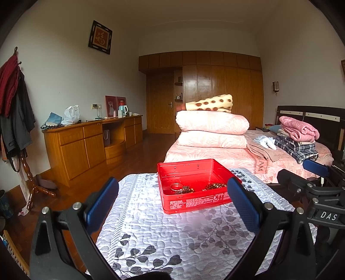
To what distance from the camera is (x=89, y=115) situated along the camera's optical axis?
6.509ft

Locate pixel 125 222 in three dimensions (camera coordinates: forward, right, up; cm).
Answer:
(29.2, -13.1, -21.7)

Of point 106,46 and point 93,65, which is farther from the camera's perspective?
point 106,46

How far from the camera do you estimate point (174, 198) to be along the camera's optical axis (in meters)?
0.326

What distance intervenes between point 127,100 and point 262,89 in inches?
148.80

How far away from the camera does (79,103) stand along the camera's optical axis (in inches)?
67.86

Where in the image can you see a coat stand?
(25, 166)

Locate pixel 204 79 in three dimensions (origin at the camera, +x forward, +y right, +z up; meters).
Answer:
(3.297, 0.857, 1.690)

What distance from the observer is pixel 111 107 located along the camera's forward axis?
2572 millimetres

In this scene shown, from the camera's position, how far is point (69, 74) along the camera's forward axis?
4.477 ft

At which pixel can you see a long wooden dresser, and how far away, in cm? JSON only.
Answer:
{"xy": [93, 142], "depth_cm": 157.2}

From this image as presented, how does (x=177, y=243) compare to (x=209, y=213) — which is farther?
(x=209, y=213)

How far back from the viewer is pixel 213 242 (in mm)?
230

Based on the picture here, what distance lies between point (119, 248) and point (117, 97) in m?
3.061

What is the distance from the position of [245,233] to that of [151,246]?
232 millimetres

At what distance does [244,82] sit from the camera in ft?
10.067

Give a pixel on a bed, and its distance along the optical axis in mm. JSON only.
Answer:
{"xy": [215, 151], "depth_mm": 1081}

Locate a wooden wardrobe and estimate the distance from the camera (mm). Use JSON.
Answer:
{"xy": [215, 90], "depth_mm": 3311}

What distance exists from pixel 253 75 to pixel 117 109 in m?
3.762

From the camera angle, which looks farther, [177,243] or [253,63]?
[253,63]

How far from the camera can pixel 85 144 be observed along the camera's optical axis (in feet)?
4.689
